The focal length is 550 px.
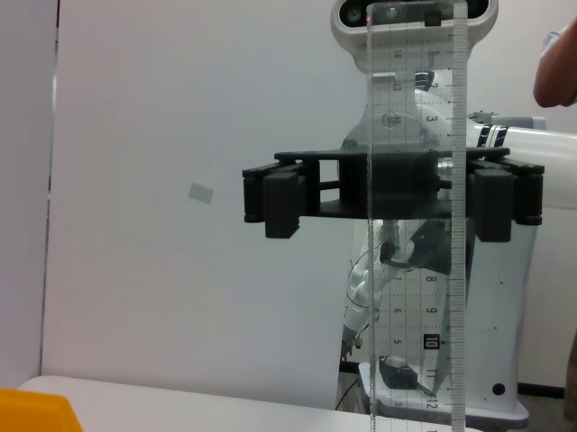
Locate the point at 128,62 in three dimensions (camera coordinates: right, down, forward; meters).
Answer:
(-0.192, -0.195, 0.690)

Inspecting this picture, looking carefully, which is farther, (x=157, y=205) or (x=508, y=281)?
(x=508, y=281)

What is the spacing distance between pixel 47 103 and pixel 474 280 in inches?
60.90

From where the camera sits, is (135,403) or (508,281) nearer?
(135,403)

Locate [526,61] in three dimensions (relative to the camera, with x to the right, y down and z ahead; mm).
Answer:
(992, -642, 2262)

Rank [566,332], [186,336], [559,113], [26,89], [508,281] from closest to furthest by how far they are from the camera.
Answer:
[26,89] → [186,336] → [508,281] → [559,113] → [566,332]

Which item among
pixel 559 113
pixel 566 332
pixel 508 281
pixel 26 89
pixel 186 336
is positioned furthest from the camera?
pixel 566 332

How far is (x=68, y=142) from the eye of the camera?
0.70m

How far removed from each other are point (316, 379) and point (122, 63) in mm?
477

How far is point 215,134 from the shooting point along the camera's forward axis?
69.9cm

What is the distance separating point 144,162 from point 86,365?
284mm

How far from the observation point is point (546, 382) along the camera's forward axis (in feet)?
8.85

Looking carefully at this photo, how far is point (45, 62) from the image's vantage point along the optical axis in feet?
2.22

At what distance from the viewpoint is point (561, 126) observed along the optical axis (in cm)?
232.6

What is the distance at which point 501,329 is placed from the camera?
1.88 meters

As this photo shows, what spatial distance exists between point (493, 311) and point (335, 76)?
144.0 cm

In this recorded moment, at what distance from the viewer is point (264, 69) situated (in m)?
0.69

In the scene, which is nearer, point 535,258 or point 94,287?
point 94,287

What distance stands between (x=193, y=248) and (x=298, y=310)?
16.0 centimetres

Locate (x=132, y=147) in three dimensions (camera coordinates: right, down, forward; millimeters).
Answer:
(-190, -91, 702)

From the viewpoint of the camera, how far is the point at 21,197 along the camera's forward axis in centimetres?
65.7

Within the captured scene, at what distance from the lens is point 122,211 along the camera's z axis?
71.2 cm

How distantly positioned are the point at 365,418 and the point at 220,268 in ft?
0.86
